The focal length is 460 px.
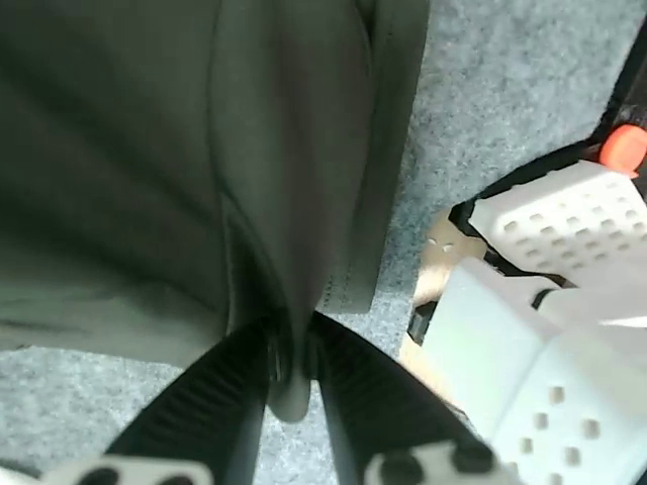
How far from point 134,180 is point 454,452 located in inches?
4.36

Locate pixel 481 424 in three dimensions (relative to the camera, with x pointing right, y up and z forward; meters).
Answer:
(0.049, -0.055, 0.139)

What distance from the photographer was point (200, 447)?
81 millimetres

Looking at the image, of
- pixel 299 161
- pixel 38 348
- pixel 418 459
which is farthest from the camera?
pixel 38 348

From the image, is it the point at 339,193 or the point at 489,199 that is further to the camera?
the point at 489,199

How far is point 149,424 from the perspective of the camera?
0.280 ft

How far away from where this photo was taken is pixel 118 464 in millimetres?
73

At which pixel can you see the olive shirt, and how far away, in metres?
[153, 172], 0.135 metres

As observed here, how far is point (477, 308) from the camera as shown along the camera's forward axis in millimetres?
146

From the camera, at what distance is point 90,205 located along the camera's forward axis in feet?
0.438

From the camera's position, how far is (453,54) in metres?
0.151

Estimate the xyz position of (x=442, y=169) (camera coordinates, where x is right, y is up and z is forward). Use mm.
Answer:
(45, 28, 169)

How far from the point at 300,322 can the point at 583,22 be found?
0.463 feet

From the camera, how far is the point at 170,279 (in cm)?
15.0

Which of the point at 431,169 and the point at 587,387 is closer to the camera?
the point at 587,387

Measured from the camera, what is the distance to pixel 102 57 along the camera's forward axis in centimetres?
12.0

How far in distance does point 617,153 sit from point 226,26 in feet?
0.500

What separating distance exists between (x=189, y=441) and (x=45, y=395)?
0.118m
